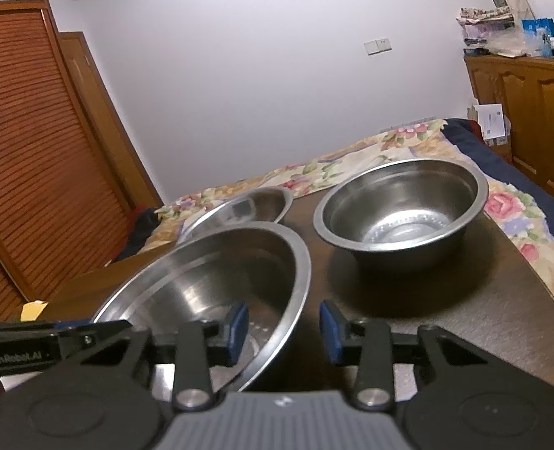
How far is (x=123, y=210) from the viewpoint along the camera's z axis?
1.33 metres

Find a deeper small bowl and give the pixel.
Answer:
[400,211]

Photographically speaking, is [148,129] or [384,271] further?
[148,129]

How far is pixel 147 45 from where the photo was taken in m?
1.81

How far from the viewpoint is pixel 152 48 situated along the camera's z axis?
5.970 ft

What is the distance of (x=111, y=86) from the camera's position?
1.99 meters

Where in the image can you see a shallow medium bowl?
(241, 211)

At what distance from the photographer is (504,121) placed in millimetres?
1339

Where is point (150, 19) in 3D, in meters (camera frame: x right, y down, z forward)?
(-0.901, -1.468, 1.707)

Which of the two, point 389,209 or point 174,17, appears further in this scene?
point 174,17

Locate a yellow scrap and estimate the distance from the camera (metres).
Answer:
[33,309], 0.656 metres

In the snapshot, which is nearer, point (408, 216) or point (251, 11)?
point (408, 216)

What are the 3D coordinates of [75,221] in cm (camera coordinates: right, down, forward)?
(-79.9, -2.4, 104.1)

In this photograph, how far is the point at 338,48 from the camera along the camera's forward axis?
170.3cm

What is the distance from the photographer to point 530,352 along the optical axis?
0.342ft

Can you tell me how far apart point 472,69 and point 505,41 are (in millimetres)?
439

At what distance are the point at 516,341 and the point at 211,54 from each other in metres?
2.15

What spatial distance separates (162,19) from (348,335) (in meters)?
2.34

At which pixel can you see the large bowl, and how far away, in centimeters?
[208,278], 22.5 centimeters

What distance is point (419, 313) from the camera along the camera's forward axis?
163 millimetres

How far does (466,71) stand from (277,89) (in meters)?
1.30
